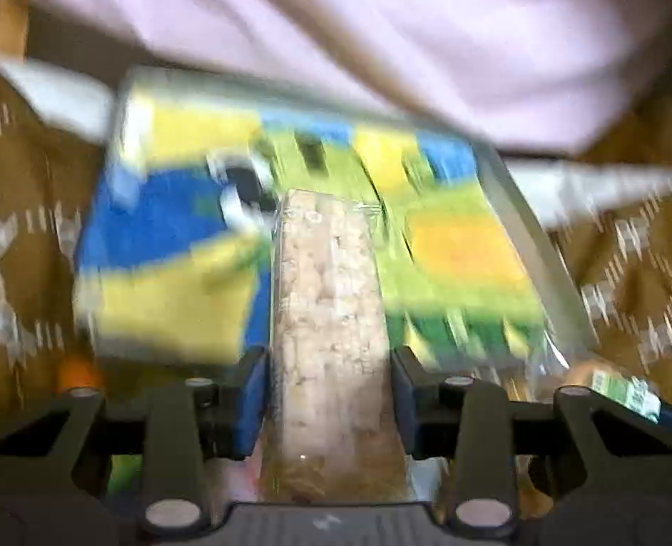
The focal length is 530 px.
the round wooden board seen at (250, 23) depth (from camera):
not in frame
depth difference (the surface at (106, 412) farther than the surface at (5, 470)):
1.2 inches
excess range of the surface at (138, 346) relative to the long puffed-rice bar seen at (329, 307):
3.5 inches
